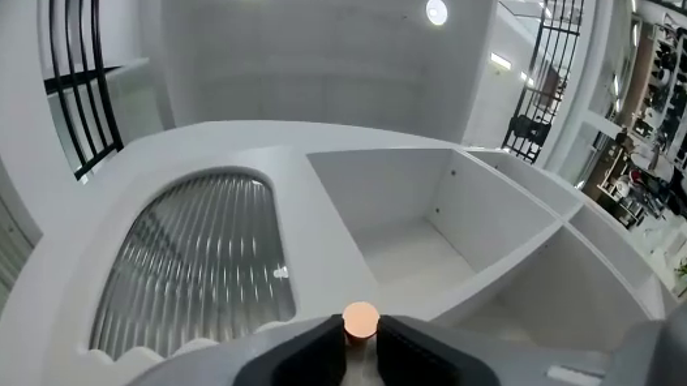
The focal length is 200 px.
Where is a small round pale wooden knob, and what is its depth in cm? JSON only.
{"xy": [360, 317], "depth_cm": 10.8}
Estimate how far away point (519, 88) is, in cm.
416.2
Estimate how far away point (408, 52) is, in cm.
360.5
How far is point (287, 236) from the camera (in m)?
0.150
